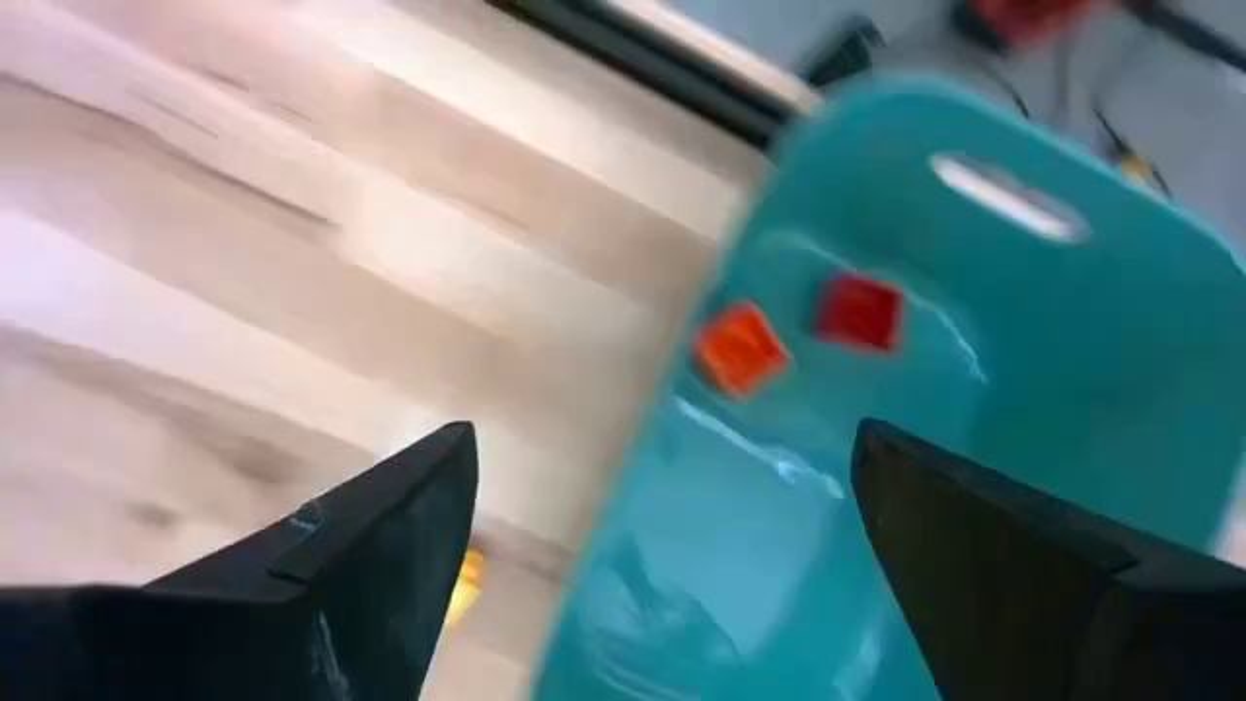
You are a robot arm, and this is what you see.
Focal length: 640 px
<question>How wide is the orange cube at column 740, row 347 where the fingers would close on it? [m]</question>
<answer>0.039</answer>
<question>Tell me how wide the red cube at column 857, row 314 is. [m]</question>
<answer>0.040</answer>
